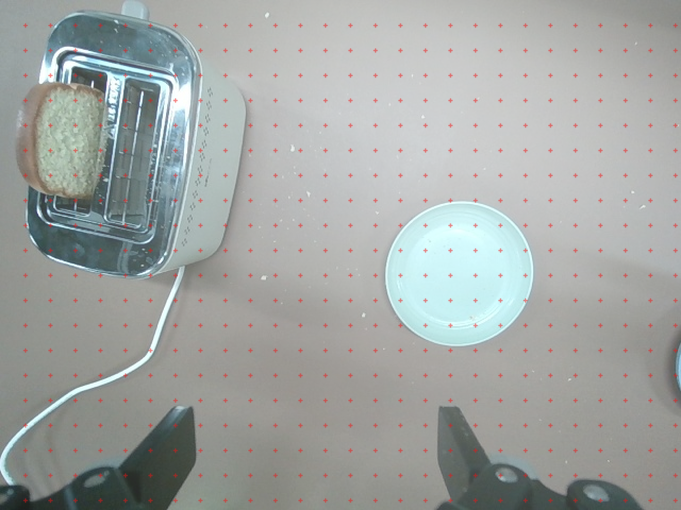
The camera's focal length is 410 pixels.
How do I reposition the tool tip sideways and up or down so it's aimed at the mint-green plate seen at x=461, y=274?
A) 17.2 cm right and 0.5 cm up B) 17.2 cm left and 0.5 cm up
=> A)
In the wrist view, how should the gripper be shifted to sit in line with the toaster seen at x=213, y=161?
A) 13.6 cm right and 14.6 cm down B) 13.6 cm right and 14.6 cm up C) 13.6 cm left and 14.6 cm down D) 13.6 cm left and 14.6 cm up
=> D)
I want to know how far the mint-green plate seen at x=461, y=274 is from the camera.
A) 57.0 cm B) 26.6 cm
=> A)
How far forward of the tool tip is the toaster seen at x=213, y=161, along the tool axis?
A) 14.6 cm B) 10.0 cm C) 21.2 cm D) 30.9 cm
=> D)
